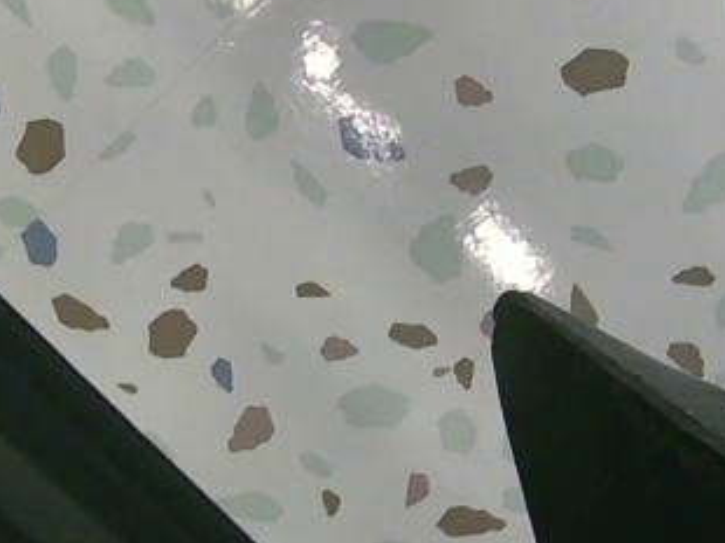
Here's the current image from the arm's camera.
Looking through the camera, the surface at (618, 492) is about 10.9 cm away.
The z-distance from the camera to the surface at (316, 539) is 31.3 cm.
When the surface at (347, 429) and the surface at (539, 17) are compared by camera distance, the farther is the surface at (347, 429).
